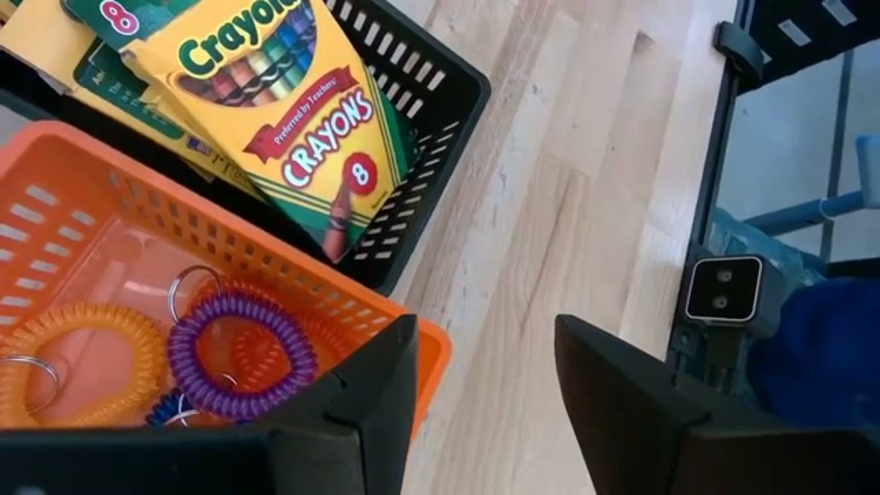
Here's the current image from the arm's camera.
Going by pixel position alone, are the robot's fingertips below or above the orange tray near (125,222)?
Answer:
The robot's fingertips appear below the orange tray near (125,222) in the shot.
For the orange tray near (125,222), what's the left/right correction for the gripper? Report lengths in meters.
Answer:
0.140 m to the left, roughly.
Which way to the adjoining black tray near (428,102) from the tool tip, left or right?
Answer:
Easy: left.
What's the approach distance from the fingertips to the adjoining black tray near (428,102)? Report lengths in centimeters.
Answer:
I'd say 12.9 cm.
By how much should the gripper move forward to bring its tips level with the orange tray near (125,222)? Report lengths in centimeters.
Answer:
Around 7.7 cm to go.
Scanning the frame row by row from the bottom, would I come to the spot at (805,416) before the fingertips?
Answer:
Yes.
